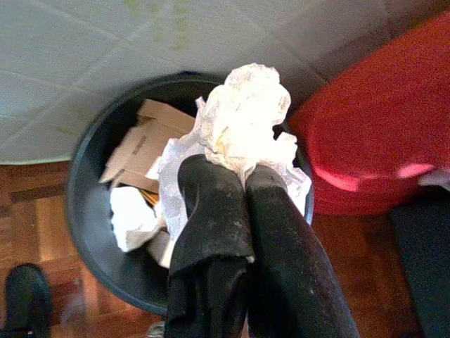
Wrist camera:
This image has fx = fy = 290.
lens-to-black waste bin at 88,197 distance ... 35.5 cm
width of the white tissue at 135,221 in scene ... 6.6 cm
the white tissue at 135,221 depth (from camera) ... 43.0 cm
